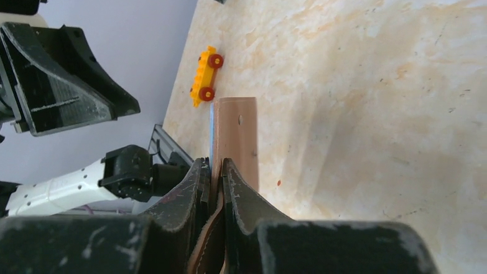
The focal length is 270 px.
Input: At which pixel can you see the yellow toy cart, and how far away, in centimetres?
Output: (206, 75), 50.9 cm
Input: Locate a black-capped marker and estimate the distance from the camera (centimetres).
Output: I don't see a black-capped marker.
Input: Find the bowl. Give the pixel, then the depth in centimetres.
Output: No bowl in view, so I can't say.
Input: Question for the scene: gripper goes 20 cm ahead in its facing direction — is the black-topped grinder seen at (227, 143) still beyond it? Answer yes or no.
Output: I can't spot any black-topped grinder.
